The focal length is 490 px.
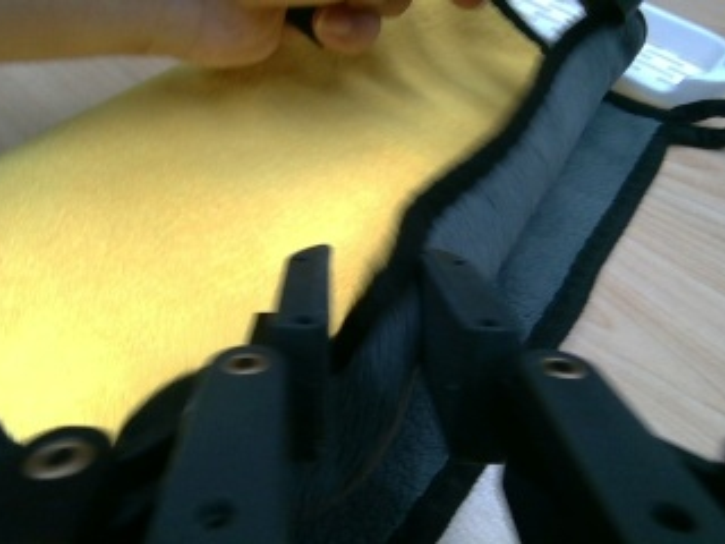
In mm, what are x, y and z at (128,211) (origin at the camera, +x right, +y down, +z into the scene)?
(-67, -17, 137)

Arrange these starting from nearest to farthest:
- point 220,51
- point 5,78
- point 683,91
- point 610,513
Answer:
point 610,513 < point 220,51 < point 5,78 < point 683,91

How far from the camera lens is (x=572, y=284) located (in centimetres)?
18.2

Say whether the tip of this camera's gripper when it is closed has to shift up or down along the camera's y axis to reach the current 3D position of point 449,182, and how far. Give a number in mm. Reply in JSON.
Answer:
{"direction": "up", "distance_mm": 33}

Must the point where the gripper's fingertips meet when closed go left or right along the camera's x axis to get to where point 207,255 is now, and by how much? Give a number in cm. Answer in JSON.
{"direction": "left", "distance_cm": 4.4}

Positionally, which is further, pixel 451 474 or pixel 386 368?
pixel 451 474

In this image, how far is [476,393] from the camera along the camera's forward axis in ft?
0.249

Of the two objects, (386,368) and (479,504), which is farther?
(479,504)

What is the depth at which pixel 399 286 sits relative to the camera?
10.8 centimetres

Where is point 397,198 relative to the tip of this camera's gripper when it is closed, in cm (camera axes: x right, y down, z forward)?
(0.8, -2.9, 4.0)

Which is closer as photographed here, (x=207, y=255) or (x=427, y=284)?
(x=427, y=284)

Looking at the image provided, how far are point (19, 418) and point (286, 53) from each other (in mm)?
159

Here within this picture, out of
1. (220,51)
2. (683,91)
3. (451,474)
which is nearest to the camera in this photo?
(451,474)

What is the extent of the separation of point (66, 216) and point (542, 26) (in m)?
0.271

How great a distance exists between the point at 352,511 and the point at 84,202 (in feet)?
0.359

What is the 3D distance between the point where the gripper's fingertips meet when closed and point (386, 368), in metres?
0.023

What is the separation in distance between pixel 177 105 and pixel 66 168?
0.147ft

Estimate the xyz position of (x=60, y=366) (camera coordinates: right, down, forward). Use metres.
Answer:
(-0.066, 0.021, 0.104)

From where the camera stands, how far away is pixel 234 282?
119 millimetres

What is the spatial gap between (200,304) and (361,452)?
0.164 ft

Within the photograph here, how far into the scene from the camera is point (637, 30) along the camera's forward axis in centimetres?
21.9

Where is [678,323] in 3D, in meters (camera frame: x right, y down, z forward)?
(0.113, 0.018, 0.182)

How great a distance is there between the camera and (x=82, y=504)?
0.048 metres

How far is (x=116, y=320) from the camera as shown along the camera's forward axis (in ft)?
0.375

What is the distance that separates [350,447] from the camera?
91mm

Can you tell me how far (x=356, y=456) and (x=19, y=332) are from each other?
0.088 meters

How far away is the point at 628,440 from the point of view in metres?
0.056
